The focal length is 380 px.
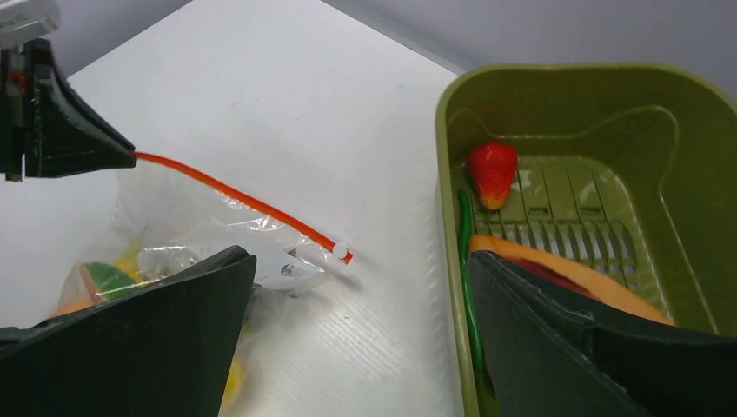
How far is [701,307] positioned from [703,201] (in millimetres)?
109

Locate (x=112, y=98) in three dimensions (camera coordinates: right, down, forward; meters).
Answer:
(-0.405, -0.173, 0.594)

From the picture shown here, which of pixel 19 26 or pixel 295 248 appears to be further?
pixel 295 248

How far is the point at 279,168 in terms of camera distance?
1.723ft

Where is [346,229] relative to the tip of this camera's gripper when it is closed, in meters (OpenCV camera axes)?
(-0.022, 0.011, 0.331)

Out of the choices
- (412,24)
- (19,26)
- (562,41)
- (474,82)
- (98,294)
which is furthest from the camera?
(412,24)

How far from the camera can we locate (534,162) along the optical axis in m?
0.485

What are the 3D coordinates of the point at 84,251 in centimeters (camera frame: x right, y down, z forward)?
(-35.9, 5.7, 47.4)

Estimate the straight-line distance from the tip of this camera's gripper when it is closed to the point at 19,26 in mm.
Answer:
278

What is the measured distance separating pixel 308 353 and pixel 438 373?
0.466ft

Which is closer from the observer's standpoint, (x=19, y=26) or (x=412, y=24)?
(x=19, y=26)

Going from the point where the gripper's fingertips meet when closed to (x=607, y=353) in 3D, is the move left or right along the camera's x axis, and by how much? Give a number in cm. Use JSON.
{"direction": "right", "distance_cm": 4.4}

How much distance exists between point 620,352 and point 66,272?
22.84 inches

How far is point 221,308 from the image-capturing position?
0.116 metres

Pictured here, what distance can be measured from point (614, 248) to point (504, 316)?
413 millimetres

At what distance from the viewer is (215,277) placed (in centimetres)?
11.1

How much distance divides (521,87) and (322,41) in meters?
0.384

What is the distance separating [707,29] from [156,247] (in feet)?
2.222

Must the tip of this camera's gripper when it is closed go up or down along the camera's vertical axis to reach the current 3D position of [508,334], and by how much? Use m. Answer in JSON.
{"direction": "down", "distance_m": 0.018}

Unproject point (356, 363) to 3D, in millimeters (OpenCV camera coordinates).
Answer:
(-10, 170, 406)

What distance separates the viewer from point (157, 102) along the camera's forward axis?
23.14 inches

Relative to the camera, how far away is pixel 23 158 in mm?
299

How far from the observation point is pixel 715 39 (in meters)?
0.396

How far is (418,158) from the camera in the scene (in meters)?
0.530

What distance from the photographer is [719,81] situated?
41.9 centimetres

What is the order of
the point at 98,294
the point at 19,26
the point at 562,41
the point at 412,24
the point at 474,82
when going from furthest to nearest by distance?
the point at 412,24 > the point at 562,41 > the point at 98,294 > the point at 474,82 > the point at 19,26

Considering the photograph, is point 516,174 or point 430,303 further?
point 516,174
